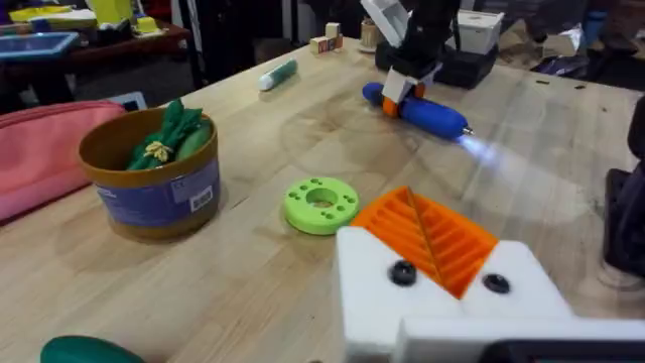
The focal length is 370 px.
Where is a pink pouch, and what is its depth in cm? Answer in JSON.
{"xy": [43, 131], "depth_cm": 44.6}
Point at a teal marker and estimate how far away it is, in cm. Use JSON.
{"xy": [272, 79], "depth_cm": 73.9}
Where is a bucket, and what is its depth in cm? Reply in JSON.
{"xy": [159, 200], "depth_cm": 35.8}
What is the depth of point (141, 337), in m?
0.310
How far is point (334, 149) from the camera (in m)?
0.558
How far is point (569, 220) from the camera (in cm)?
43.3
